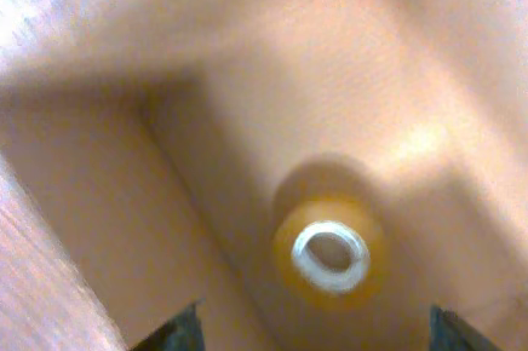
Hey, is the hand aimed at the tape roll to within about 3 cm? no
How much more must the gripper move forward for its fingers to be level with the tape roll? 9.5 cm
